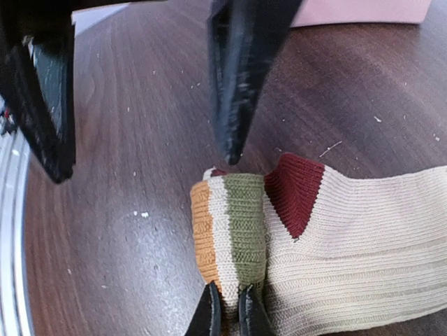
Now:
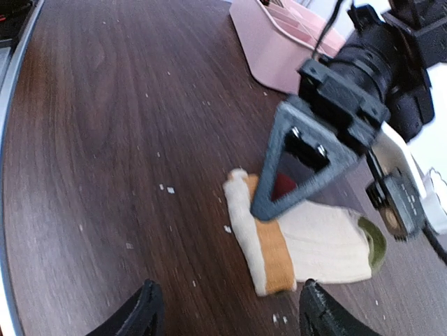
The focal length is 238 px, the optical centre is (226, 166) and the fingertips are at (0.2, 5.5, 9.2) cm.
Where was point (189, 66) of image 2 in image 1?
[179, 52]
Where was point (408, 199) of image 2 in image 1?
out of view
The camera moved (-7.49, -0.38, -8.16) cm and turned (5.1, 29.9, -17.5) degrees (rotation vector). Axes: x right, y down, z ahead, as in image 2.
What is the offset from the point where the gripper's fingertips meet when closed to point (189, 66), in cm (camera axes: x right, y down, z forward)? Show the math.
Match in image 1: (179, 52)
Lens distortion: large, but it mostly cancels out here
With the camera's turn undone = (179, 52) rotated by (-5.1, -29.9, 17.5) degrees = (75, 23)
Shift in x = 75 − 189 = -114 px
Pixels from centre = 75 − 226 = -151 px
Depth = (focal length × move right − pixels from centre × move ahead) / shift = (238 × (-7.49) − (-151) × (-8.16)) / (-114) = (-1782.62 − 1232.16) / (-114) = -3014.78 / (-114) = 26.4 cm
Right of the camera ≈ -4.5 cm
Down from the camera ≈ -11.9 cm
From the fingertips = (right, down, depth) − fingertips = (-4.5, -11.9, 26.4) − (0.2, 5.5, 9.2) = (-4.7, -17.4, 17.2) cm
Is that point where the fingertips would close? no
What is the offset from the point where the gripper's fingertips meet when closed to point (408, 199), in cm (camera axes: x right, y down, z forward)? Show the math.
Match in image 1: out of view, so can't triangulate
Estimated depth ≈ 13.2 cm
Right of the camera ≈ 12.8 cm
Down from the camera ≈ 2.3 cm
From the fingertips = (right, down, depth) − fingertips = (12.8, 2.3, 13.2) − (0.2, 5.5, 9.2) = (12.6, -3.2, 4.0) cm
Is that point where the fingertips would close? no
